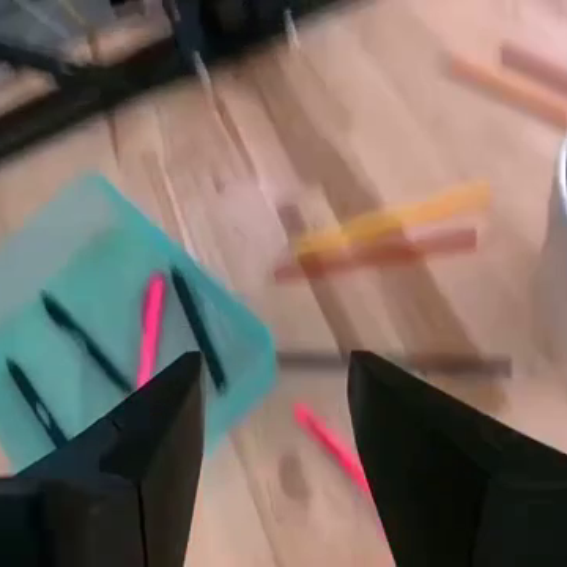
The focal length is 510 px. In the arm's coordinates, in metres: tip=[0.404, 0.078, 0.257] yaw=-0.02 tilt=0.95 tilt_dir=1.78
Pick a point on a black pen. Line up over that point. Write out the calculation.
Black pen: pixel (59, 314)
Going straight down, the gripper lands at: (378, 520)
Offset right in the image ≈ -0.259 m
Offset up in the image ≈ 0.181 m
Image right, in the arm's axes = (cos(yaw), sin(yaw)) = (cos(-0.02), sin(-0.02)) = (1.000, -0.020)
Image up, in the arm's axes = (-sin(yaw), cos(yaw)) = (0.020, 1.000)
Move = offset right · image right + offset up · image up = -0.259 · (1.000, -0.020) + 0.181 · (0.020, 1.000) = (-0.255, 0.186) m
Goal = tip + move = (0.404, 0.078) + (-0.255, 0.186) = (0.149, 0.264) m
Distance to move = √((-0.255)² + 0.186²) = 0.316 m
Lined up before the move (within 0.02 m)? 0.316 ≥ 0.02, so no
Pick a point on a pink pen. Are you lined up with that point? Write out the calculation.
Pink pen: pixel (156, 282)
Going straight down, the gripper lands at: (378, 520)
Offset right in the image ≈ -0.160 m
Offset up in the image ≈ 0.196 m
Image right, in the arm's axes = (cos(yaw), sin(yaw)) = (cos(-0.02), sin(-0.02)) = (1.000, -0.020)
Image up, in the arm's axes = (-sin(yaw), cos(yaw)) = (0.020, 1.000)
Move = offset right · image right + offset up · image up = -0.160 · (1.000, -0.020) + 0.196 · (0.020, 1.000) = (-0.156, 0.199) m
Goal = tip + move = (0.404, 0.078) + (-0.156, 0.199) = (0.248, 0.277) m
Distance to move = √((-0.156)² + 0.199²) = 0.253 m
Lined up (within 0.02 m)? 0.253 ≥ 0.02, so no
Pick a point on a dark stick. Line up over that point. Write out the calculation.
Dark stick: pixel (21, 378)
Going straight down, the gripper lands at: (378, 520)
Offset right in the image ≈ -0.283 m
Offset up in the image ≈ 0.121 m
Image right, in the arm's axes = (cos(yaw), sin(yaw)) = (cos(-0.02), sin(-0.02)) = (1.000, -0.020)
Image up, in the arm's axes = (-sin(yaw), cos(yaw)) = (0.020, 1.000)
Move = offset right · image right + offset up · image up = -0.283 · (1.000, -0.020) + 0.121 · (0.020, 1.000) = (-0.281, 0.127) m
Goal = tip + move = (0.404, 0.078) + (-0.281, 0.127) = (0.123, 0.205) m
Distance to move = √((-0.281)² + 0.127²) = 0.308 m
Lined up before the move (within 0.02 m)? 0.308 ≥ 0.02, so no
